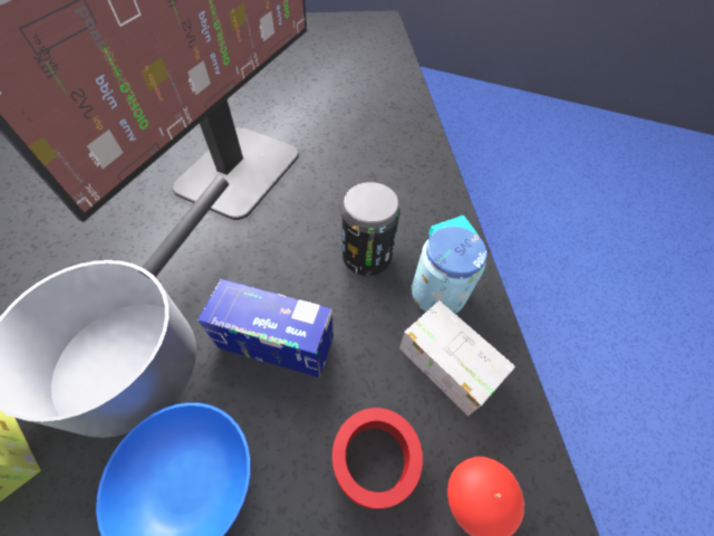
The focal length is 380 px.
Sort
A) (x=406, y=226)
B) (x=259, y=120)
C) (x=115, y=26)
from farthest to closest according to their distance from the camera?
1. (x=259, y=120)
2. (x=406, y=226)
3. (x=115, y=26)

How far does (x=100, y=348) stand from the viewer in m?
0.548

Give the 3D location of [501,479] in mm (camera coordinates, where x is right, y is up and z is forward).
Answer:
(157, -229, 411)

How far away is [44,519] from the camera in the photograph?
1.441 feet

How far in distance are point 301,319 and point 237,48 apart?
46.3cm

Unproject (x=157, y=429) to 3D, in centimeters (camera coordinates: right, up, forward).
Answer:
(-24.8, -20.0, 47.1)

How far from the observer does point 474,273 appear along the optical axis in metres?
0.501

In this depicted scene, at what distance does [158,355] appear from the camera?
1.448 ft

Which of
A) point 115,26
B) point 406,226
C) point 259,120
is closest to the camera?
point 115,26

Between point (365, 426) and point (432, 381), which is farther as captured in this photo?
point (432, 381)

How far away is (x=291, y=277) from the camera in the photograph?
2.063 feet

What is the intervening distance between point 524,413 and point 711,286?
5.909ft

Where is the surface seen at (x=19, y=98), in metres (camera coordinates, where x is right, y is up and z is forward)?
(-0.335, 0.168, 0.377)

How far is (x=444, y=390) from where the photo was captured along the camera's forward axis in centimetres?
52.6

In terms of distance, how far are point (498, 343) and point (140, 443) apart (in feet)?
1.644

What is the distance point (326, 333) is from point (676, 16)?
260.5cm

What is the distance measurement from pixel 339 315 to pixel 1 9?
19.38 inches

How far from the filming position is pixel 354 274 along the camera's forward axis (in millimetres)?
636

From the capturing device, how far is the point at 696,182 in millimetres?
2067

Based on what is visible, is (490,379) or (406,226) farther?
(406,226)

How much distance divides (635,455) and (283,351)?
144.3cm

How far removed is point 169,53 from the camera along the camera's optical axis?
1.670ft

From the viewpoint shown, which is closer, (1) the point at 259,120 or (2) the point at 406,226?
(2) the point at 406,226
